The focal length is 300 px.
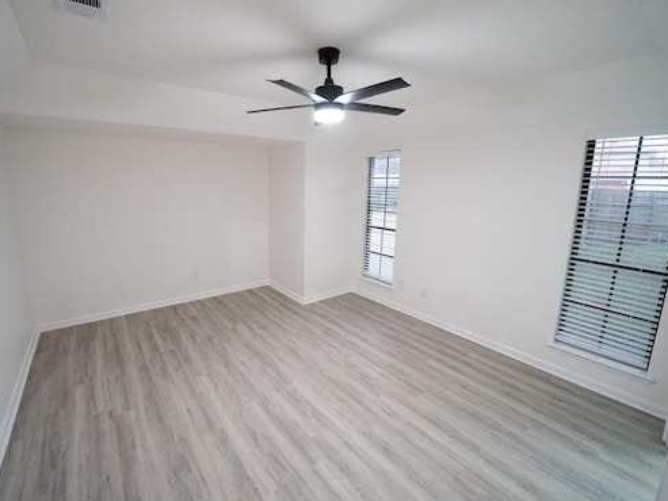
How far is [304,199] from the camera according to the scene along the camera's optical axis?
435cm

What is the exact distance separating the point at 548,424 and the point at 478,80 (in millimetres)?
2847

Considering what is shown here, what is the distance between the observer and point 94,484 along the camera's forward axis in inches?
68.4

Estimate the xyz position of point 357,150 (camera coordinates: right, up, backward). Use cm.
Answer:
(32, 157, -474)

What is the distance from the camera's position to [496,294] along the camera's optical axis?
3551 millimetres

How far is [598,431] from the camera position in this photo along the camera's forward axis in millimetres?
2524

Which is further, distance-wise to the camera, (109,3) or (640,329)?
(640,329)

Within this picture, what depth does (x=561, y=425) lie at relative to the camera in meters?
2.55

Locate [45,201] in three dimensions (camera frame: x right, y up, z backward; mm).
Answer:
(-3347, 576, -3160)

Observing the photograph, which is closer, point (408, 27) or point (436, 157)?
point (408, 27)

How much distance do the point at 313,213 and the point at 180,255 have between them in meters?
2.07

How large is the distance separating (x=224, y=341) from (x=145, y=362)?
805 millimetres

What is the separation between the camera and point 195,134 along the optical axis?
3.34 metres

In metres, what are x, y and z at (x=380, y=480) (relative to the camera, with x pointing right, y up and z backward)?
(0.26, -1.41, -1.96)

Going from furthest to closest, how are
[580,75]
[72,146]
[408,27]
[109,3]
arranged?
[72,146], [580,75], [408,27], [109,3]

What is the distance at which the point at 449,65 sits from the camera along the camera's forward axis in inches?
95.4

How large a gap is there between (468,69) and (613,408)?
3.02m

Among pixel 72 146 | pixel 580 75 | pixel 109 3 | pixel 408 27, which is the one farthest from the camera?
pixel 72 146

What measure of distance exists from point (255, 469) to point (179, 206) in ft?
11.4

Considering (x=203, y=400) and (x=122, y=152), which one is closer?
(x=203, y=400)

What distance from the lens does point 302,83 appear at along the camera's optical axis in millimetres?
2759

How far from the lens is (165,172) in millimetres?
3932

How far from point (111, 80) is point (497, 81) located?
3.40 m
